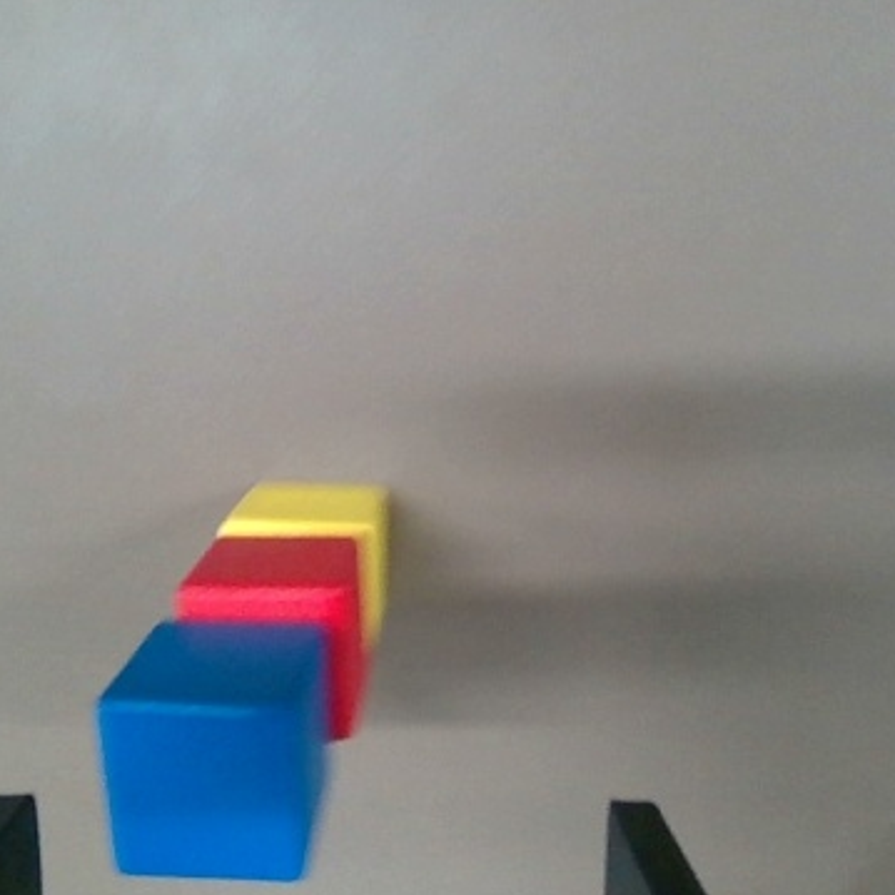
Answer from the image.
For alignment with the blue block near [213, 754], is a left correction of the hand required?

yep

